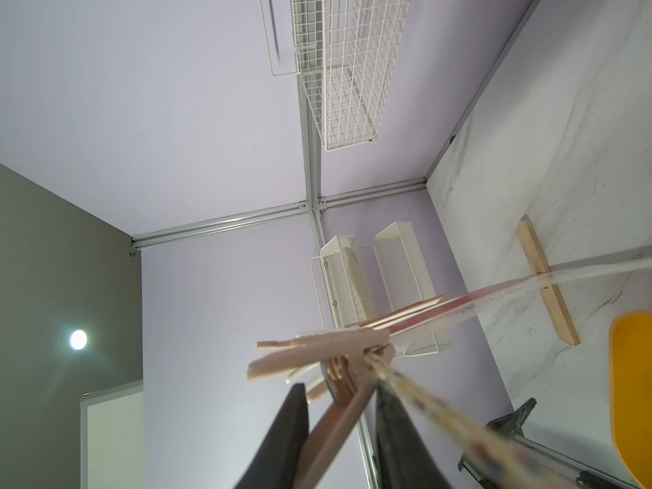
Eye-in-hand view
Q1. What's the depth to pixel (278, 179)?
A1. 759 mm from the camera.

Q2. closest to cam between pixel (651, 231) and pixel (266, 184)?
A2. Pixel (651, 231) sits closer.

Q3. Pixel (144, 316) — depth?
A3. Approximately 809 mm.

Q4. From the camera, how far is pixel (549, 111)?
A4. Somewhere near 439 mm.

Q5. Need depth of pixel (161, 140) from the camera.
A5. Roughly 544 mm.

